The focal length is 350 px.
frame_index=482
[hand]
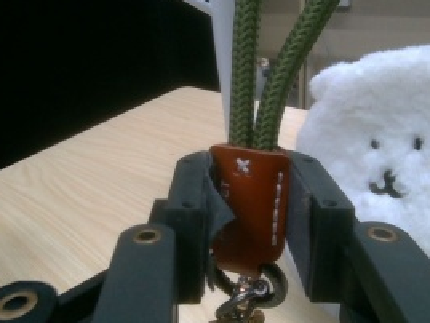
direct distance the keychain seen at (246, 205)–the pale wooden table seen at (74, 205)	14 inches
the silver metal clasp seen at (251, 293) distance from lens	4 inches
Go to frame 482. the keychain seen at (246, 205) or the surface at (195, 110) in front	The keychain seen at (246, 205)
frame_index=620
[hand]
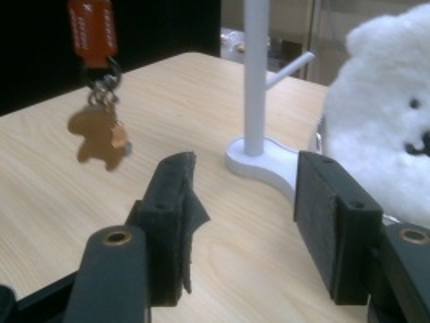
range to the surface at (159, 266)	3 inches
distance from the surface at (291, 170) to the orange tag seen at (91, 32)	8 inches
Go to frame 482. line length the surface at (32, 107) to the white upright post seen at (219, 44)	31 inches
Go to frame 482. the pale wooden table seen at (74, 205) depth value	15 inches
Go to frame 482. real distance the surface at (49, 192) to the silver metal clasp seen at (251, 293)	15 inches
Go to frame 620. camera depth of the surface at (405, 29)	8 inches
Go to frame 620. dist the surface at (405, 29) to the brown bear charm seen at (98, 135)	8 inches
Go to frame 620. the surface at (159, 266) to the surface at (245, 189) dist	10 inches
